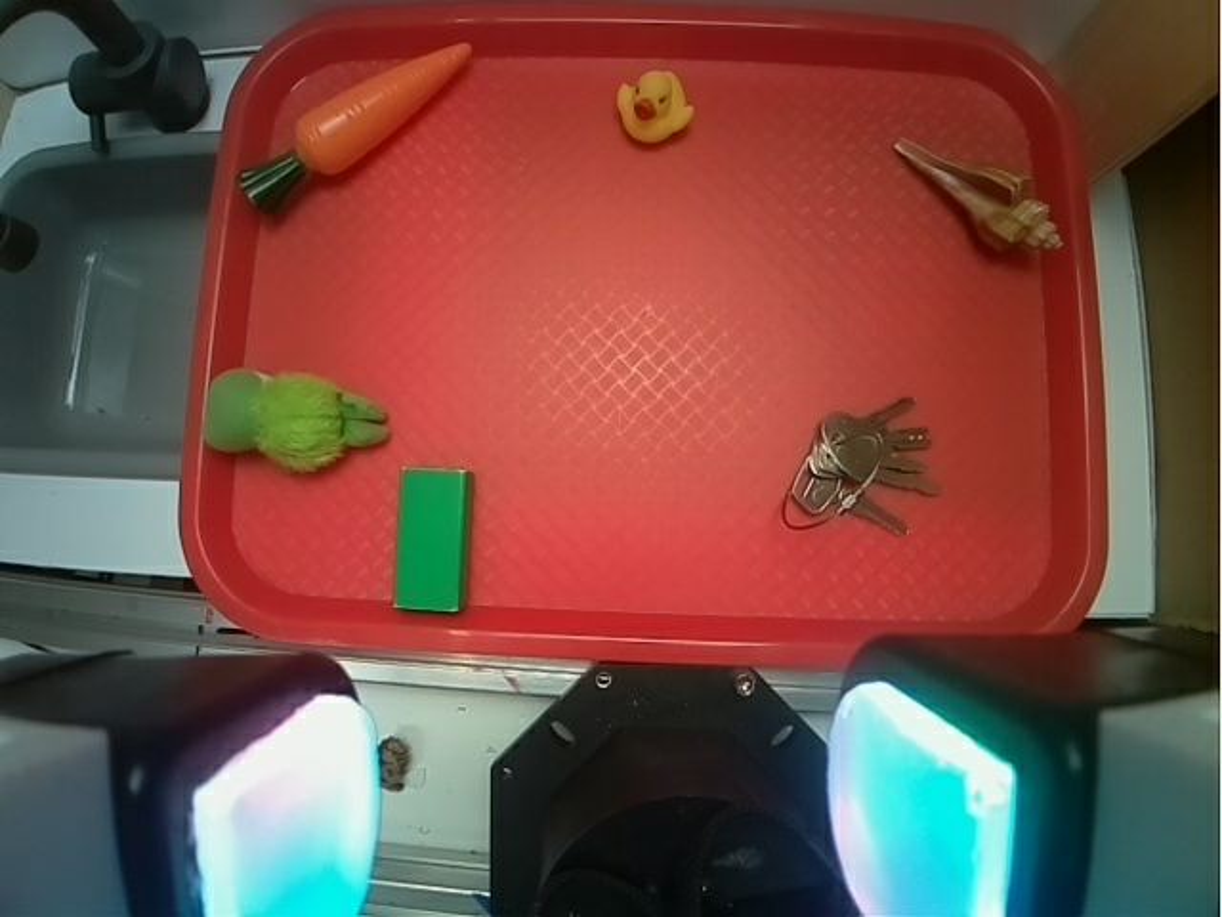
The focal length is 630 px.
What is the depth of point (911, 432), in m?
0.286
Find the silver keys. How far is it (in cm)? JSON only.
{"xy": [863, 469], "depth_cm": 28.4}
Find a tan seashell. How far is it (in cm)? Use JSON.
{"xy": [980, 197], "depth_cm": 28.8}
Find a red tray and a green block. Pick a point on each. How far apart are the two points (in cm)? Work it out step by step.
Red tray: pixel (632, 600), depth ≈ 28.5 cm
Green block: pixel (432, 539), depth ≈ 27.6 cm
Offset across the image ≈ 9.3 cm
Depth offset = 28.5 − 27.6 = 0.9 cm
Total distance = √(offset across the image² + depth offset²) = √(9.3² + 0.9²) = 9.3 cm
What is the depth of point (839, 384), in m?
0.294
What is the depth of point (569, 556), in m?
0.287
